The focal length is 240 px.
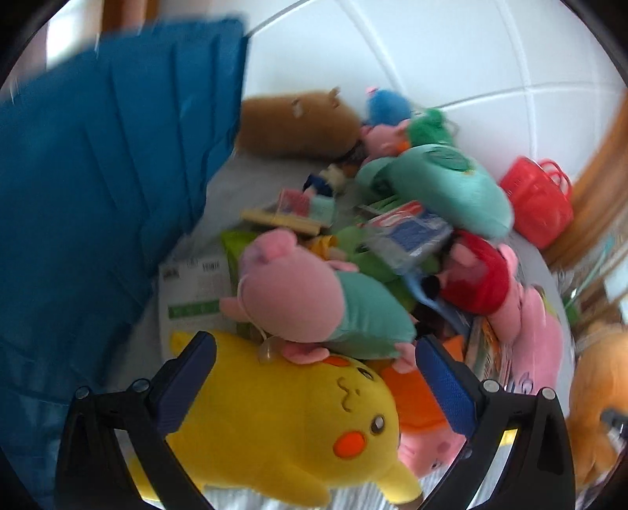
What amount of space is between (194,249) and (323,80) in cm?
52.2

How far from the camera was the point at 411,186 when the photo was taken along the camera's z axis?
25.8 cm

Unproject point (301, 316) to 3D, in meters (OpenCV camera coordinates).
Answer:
(-0.009, 0.037, 0.175)

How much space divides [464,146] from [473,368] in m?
0.671

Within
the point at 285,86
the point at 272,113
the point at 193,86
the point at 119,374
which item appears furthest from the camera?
the point at 285,86

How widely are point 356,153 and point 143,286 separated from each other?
46.4 cm

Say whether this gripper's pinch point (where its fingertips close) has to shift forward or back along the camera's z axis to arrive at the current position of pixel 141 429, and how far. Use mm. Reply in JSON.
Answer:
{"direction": "back", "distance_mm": 87}

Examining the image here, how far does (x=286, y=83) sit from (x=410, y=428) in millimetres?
750

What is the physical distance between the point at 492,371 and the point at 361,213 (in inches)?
11.15

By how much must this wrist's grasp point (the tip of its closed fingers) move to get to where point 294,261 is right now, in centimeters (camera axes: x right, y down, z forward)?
(-1.4, -3.7, 5.1)

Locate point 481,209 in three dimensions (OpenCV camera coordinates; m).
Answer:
(0.200, -0.066, 0.231)

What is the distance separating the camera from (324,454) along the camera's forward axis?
136 mm

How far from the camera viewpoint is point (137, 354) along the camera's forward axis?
0.745 feet

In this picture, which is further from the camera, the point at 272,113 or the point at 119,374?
the point at 272,113

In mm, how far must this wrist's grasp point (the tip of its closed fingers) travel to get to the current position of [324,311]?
50

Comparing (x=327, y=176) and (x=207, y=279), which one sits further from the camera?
(x=327, y=176)

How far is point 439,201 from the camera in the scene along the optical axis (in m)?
0.242

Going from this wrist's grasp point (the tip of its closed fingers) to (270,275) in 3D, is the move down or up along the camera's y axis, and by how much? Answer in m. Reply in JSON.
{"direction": "up", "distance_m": 0.027}

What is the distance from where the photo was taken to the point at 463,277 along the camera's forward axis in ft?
0.770

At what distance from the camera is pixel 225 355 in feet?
0.583

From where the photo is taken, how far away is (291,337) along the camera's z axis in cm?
18.0

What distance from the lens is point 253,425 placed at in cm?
14.0

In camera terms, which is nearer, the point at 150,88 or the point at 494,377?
the point at 150,88

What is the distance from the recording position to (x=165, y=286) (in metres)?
0.281

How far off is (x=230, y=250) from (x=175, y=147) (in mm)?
140

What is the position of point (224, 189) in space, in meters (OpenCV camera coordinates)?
(-0.164, -0.140, 0.410)

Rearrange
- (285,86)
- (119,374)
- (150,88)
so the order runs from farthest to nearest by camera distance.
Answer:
1. (285,86)
2. (119,374)
3. (150,88)
